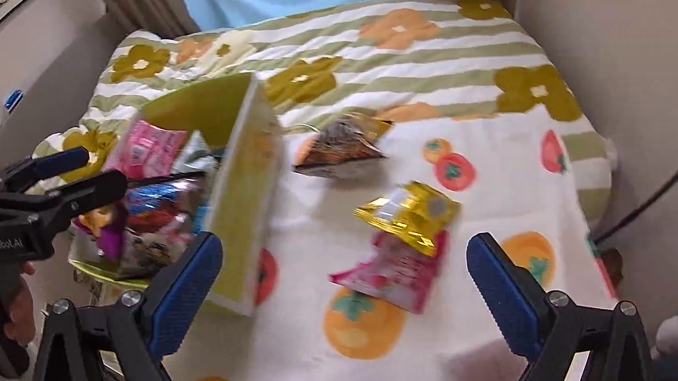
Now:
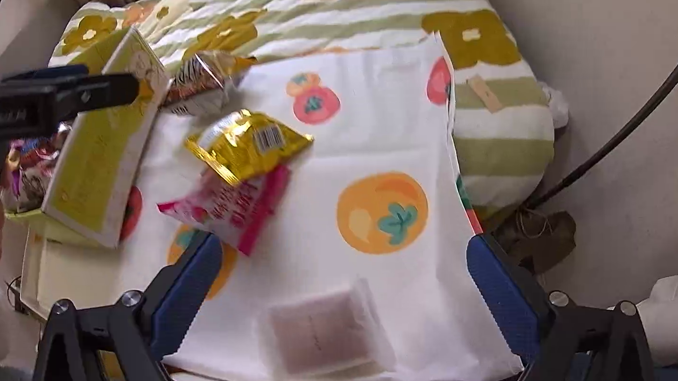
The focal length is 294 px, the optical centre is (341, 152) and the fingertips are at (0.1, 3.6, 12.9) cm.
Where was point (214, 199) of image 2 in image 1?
[392, 266]
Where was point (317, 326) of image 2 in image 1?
[500, 362]
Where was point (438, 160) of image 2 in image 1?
[560, 220]
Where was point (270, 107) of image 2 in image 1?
[413, 173]
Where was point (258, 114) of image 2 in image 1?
[423, 185]
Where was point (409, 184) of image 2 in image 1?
[541, 241]
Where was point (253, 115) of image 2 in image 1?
[421, 187]
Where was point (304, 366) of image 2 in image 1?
out of view
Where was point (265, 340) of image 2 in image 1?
out of view
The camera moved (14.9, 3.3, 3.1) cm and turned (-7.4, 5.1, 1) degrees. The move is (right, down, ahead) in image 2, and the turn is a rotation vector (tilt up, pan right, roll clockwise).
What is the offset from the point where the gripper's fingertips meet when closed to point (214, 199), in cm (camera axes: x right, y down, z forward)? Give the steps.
Match in image 1: (392, 266)
Lens distortion: too large to triangulate
Depth ~ 25.7 cm
Right of the camera ~ -12.0 cm
Down from the camera ~ 4.4 cm
From the fingertips = (right, down, depth) - fingertips = (-12.0, 4.4, 25.7) - (0.1, 3.6, 12.9) = (-12.1, 0.8, 12.8) cm
Would the fingertips close on that exact spot? no
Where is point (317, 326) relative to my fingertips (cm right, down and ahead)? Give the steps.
Match in image 1: (500, 362)
Lens distortion: too large to triangulate
Depth ~ 19.2 cm
Right of the camera ~ -1.8 cm
Down from the camera ~ 13.0 cm
From the fingertips = (right, down, depth) - fingertips = (-1.8, 13.0, 19.2) - (0.1, 3.6, 12.9) = (-1.9, 9.4, 6.3) cm
Would the fingertips close on that exact spot? no
